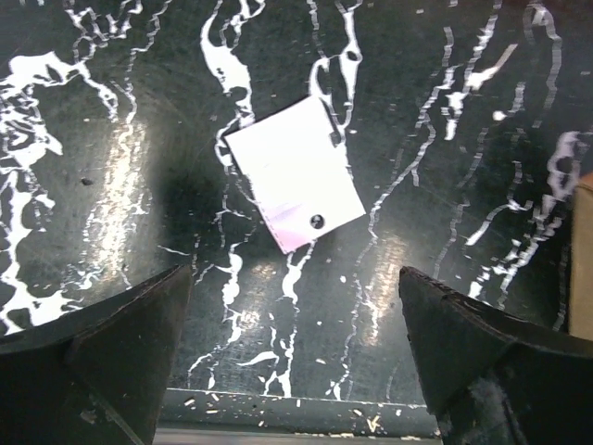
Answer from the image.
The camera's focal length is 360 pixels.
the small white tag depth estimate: 194mm
